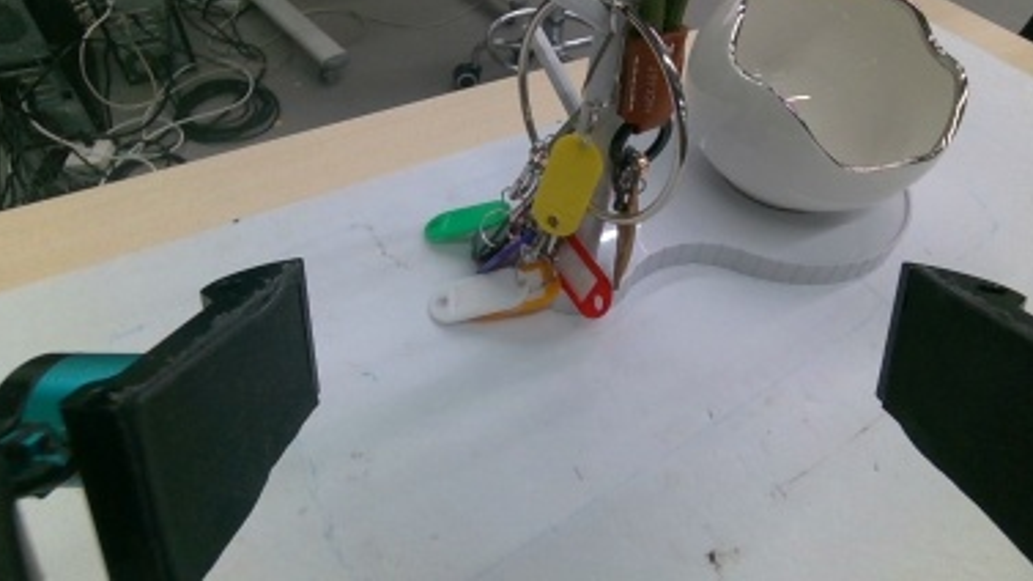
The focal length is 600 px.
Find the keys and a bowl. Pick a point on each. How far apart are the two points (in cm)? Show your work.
Keys: at (546, 245), depth ≈ 26.3 cm
Bowl: at (834, 89), depth ≈ 34.2 cm
Offset in the image plane ≈ 19.1 cm
Depth offset = 34.2 − 26.3 = 7.9 cm
Total distance = √(offset in the image plane² + depth offset²) = √(19.1² + 7.9²) = 20.7 cm
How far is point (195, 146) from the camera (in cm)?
127.5
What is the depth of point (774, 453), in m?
0.25
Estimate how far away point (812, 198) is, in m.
0.29
